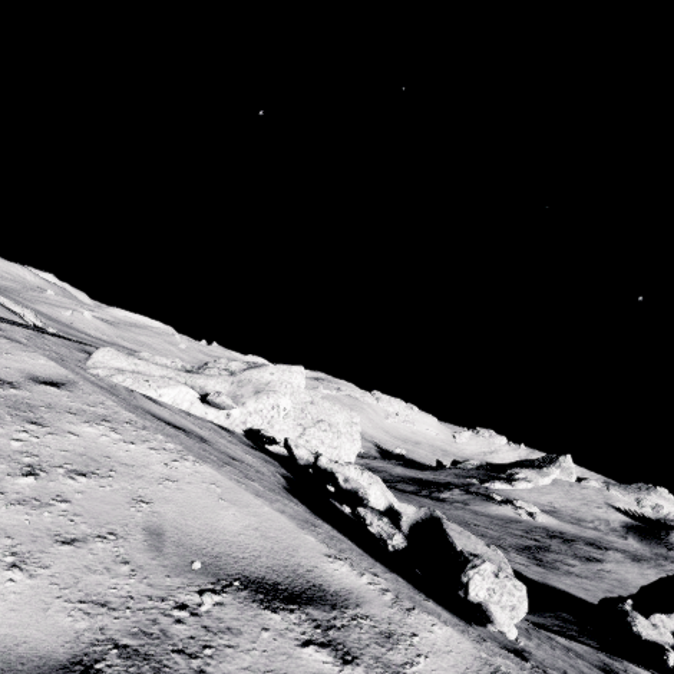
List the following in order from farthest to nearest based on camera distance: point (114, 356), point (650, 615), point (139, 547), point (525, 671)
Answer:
1. point (650, 615)
2. point (114, 356)
3. point (525, 671)
4. point (139, 547)

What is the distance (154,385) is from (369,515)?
5288mm

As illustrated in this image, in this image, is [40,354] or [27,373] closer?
[27,373]

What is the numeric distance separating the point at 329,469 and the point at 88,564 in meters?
4.38

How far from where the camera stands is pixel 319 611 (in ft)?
8.70

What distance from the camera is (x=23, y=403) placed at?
145 inches

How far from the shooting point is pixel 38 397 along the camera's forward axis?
3866mm

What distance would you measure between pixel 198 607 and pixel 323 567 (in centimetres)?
99

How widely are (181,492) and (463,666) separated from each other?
2.18 metres

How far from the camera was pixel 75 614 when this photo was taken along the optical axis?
81.3 inches

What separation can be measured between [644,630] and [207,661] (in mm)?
14556

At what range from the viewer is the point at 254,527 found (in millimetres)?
3264

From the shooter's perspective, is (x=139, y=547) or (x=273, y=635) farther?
(x=139, y=547)

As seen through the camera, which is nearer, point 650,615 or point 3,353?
point 3,353

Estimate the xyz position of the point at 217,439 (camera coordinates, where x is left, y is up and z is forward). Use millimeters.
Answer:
(1578, -1421, 6354)

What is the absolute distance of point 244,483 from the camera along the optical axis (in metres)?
4.16

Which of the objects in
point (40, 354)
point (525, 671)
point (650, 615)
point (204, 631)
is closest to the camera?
point (204, 631)

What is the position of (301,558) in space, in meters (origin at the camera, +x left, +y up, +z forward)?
(0.23, -1.53, 3.11)

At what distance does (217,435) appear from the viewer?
22.1ft

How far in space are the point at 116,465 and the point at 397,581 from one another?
2.38m

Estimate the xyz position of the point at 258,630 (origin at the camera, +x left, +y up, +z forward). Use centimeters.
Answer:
(39, -152, 235)

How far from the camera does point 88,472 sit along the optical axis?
3.14 metres

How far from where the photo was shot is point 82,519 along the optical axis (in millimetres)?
2672
